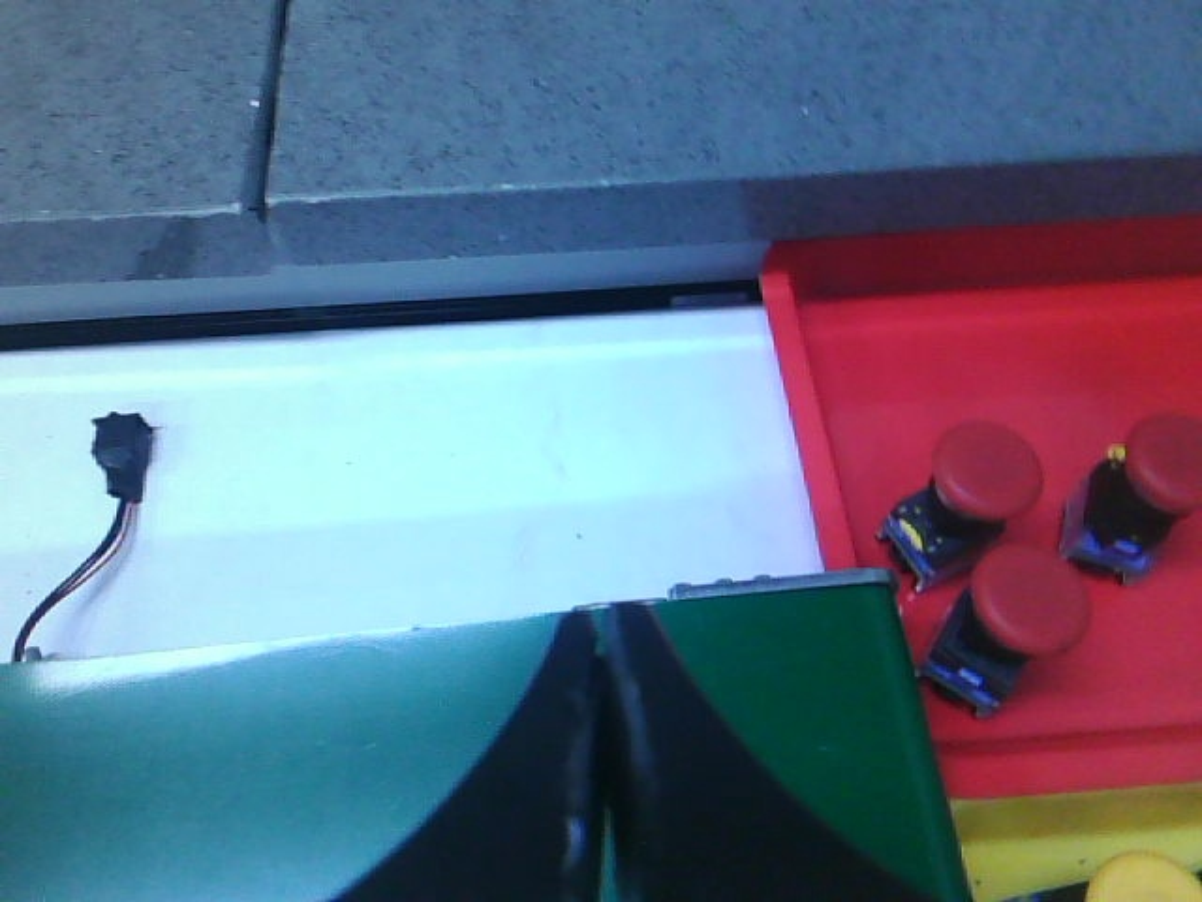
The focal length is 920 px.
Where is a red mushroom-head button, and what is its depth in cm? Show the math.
Pixel: (1167, 440)
Endpoints: (1163, 414), (1163, 510)
Apparent span = 510 - 414 = 96 px
Real span ~ 3.5 cm
Distance from the camera = focal length * real span / apparent span = 920 * 3.5 / 96 = 33.5 cm
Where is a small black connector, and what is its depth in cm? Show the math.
Pixel: (123, 433)
Endpoints: (118, 497), (124, 413)
Apparent span = sqrt((124 - 118)**2 + (497 - 413)**2) = 84 px
Real span ~ 3.8 cm
Distance from the camera = focal length * real span / apparent span = 920 * 3.8 / 84 = 41.6 cm
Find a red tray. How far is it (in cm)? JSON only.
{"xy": [1058, 333], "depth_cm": 44.7}
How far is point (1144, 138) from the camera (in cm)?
38.6
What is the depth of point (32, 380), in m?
0.439
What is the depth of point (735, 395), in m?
0.435
